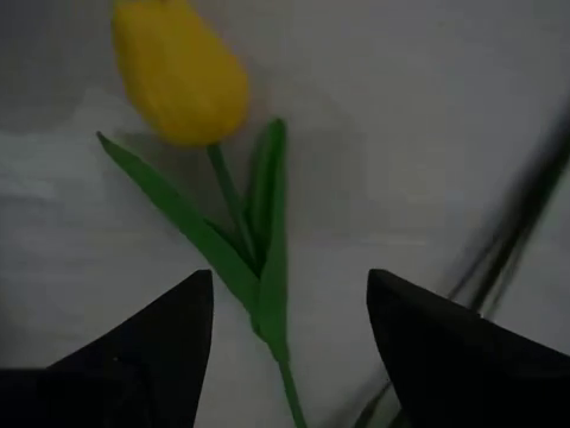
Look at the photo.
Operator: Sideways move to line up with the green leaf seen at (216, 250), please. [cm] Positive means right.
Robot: -2.7
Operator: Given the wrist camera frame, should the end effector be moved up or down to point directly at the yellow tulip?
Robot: up
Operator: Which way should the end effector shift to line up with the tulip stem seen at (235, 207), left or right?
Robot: left
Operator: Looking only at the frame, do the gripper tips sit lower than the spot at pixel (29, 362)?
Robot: no
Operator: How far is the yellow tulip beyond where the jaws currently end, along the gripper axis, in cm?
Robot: 1.8
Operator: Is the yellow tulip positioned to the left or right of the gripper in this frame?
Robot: left
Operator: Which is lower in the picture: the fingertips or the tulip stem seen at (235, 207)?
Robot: the fingertips
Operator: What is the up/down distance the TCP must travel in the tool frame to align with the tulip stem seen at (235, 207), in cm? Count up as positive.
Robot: 0.6
